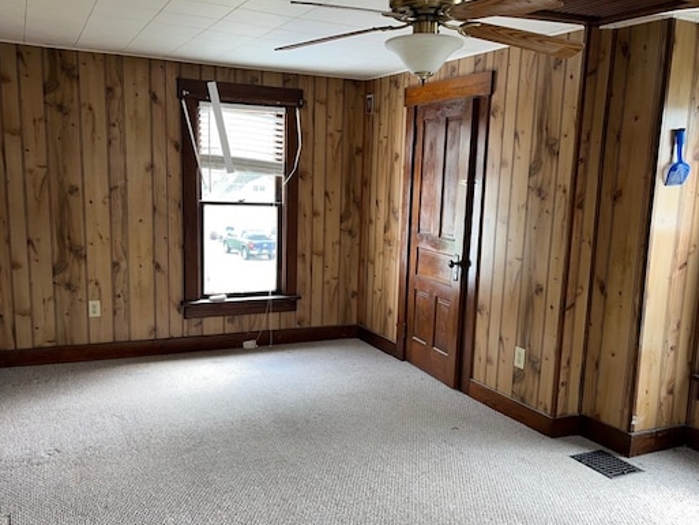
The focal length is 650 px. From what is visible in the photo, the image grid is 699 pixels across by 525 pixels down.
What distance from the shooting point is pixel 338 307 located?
5.58 metres

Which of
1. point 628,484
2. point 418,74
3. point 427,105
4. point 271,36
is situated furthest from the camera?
point 427,105

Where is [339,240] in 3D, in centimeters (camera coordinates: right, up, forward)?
(-8, 18, 552)

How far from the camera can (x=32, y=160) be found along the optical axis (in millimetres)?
4430

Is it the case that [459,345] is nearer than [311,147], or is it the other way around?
[459,345]

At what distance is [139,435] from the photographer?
3.41m

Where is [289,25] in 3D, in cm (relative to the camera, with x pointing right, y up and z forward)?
(-31, 124, 344)

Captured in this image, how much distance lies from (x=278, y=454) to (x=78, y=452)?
3.25 feet

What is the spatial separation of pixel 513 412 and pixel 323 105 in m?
2.86

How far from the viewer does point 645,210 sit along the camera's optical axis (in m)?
3.24

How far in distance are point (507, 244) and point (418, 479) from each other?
1.56 metres

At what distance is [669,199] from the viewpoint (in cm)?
324

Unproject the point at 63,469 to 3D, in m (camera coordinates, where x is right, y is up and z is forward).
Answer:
(-1.34, -0.97, 2.99)

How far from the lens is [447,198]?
438 centimetres

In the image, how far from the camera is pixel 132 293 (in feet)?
15.8

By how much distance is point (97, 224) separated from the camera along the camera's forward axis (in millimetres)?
4649

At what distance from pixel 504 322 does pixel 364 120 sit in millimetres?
2291

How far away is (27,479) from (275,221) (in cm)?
286

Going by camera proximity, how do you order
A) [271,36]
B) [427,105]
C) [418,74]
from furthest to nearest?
[427,105]
[271,36]
[418,74]

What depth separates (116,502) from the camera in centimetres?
271

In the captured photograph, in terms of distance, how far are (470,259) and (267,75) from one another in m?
2.17

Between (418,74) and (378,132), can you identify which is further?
(378,132)

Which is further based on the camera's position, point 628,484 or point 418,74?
point 628,484
